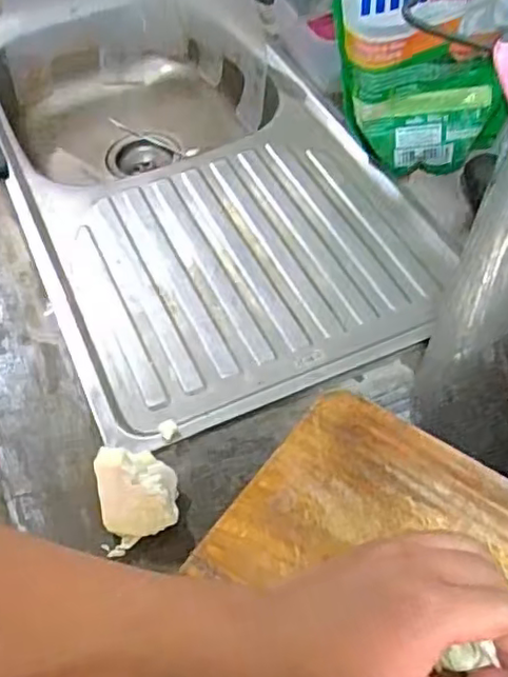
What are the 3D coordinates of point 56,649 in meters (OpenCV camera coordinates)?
(-0.084, 0.131, 0.275)

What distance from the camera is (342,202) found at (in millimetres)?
767

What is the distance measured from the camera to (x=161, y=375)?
616 mm

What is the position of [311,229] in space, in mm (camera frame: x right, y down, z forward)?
(62, -120, 749)

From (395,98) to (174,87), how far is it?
0.496 m

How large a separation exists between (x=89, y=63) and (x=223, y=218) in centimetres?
50.5

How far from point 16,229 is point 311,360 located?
357 millimetres

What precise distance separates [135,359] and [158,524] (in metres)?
0.175

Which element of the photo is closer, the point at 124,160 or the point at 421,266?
the point at 421,266

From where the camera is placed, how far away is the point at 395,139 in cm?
73.6

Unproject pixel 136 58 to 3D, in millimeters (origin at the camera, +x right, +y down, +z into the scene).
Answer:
(-186, -441, 1067)

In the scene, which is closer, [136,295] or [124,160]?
[136,295]

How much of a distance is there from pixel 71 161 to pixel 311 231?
447 mm

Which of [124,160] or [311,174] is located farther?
[124,160]

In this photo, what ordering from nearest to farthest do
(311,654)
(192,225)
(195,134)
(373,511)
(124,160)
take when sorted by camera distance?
(311,654) → (373,511) → (192,225) → (124,160) → (195,134)

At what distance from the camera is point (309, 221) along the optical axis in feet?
2.472

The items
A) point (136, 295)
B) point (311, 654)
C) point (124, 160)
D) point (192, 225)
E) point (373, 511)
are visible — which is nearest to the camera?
point (311, 654)

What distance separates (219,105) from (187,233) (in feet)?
1.519

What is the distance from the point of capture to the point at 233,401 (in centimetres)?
59.5

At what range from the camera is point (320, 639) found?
28.3cm

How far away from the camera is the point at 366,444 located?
1.301 feet

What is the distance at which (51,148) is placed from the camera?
1029 millimetres

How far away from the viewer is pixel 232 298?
2.231ft
